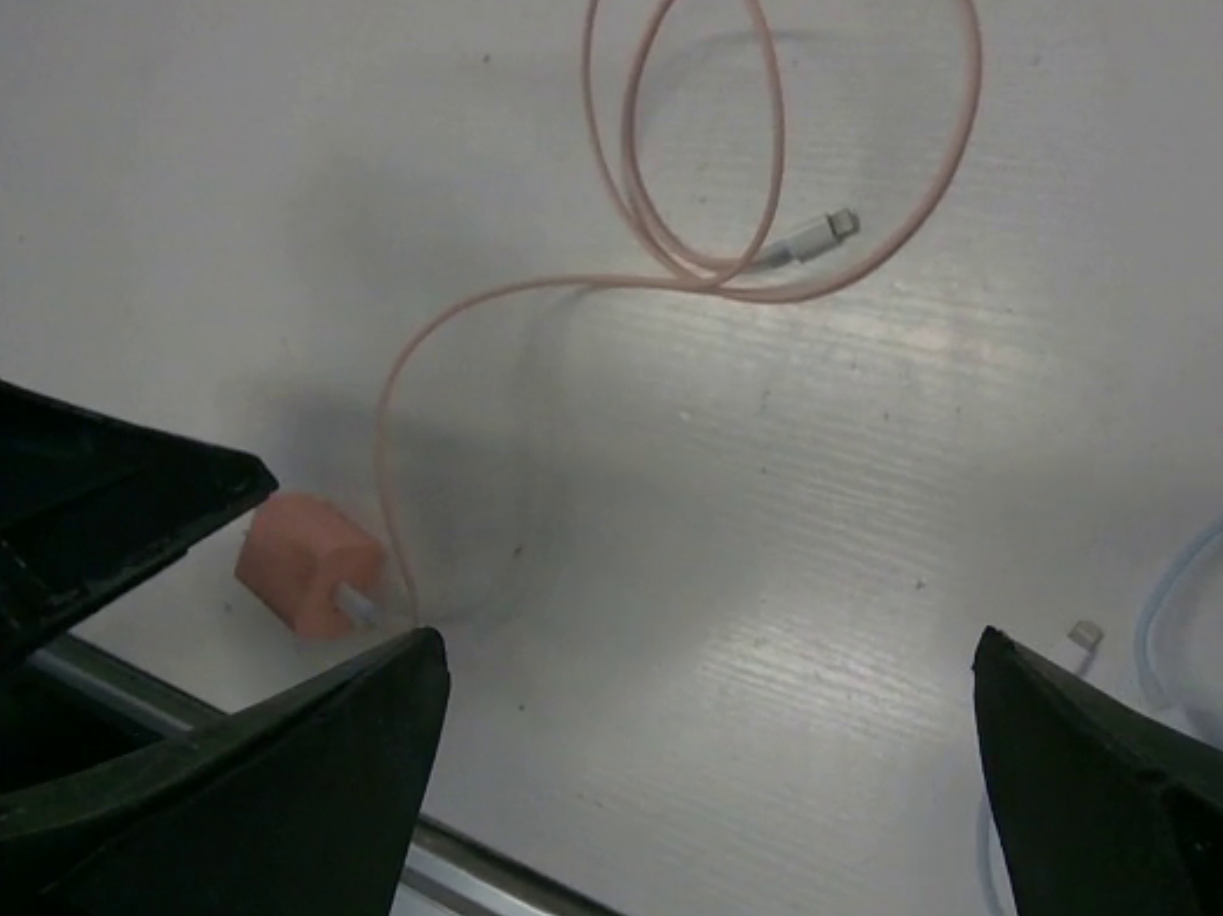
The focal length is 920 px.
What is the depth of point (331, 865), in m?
0.111
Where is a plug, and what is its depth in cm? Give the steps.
Pixel: (308, 568)
Edge pixels: (274, 612), (358, 523)
Size in pixels = √((358 - 274)² + (612 - 523)²) = 122 px
Physical size ≈ 4.5 cm
Depth = focal length · physical size / size in pixels = 920 · 4.5 / 122 = 33.9 cm
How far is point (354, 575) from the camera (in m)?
0.351
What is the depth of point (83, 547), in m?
0.235
